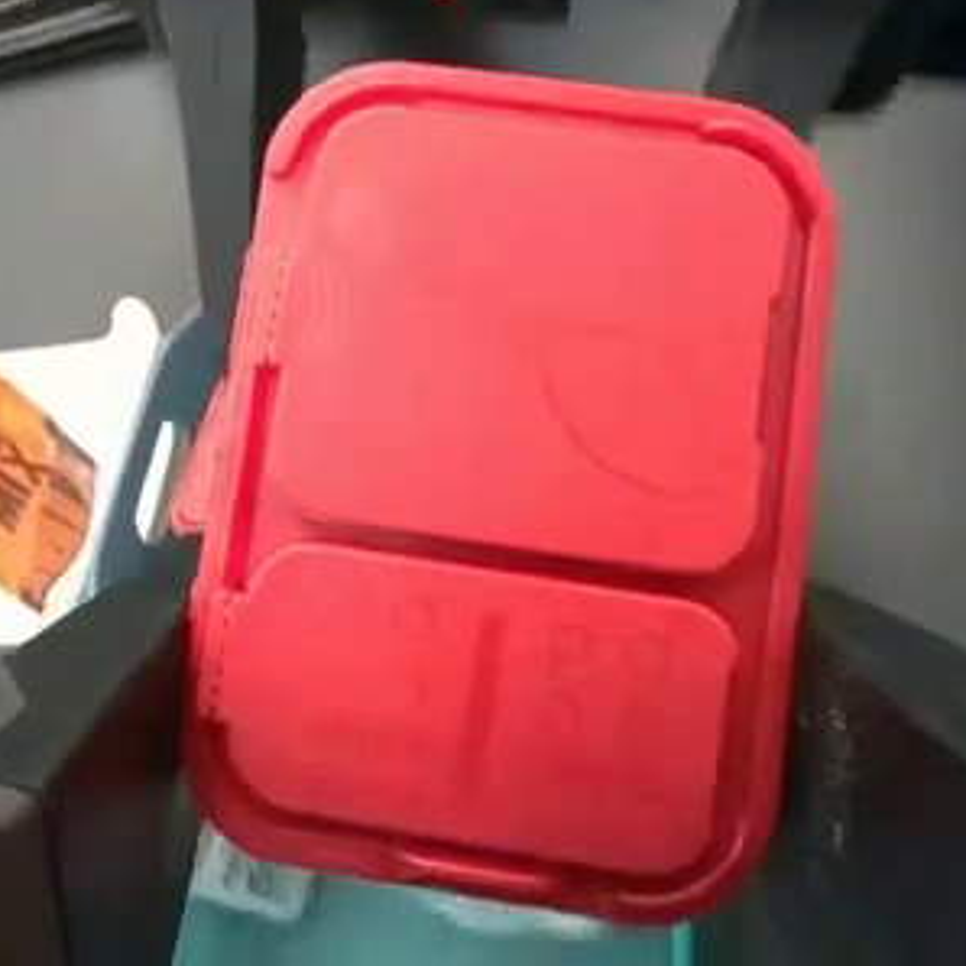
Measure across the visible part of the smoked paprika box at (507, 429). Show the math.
True span ~ 6.6 cm
Opposite edges: (452, 886), (550, 81)
Span in the image = sqrt((550 - 452)**2 + (886 - 81)**2) = 811 px
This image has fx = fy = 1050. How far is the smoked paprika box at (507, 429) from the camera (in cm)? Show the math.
Distance from the camera = focal length * true span / span in the image = 1050 * 6.6 / 811 = 8.5 cm
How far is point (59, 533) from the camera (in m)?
0.440
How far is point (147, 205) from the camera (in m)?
0.577
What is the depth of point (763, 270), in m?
0.083
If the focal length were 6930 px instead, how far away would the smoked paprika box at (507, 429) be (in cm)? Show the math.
Distance from the camera = focal length * true span / span in the image = 6930 * 6.6 / 811 = 56.4 cm
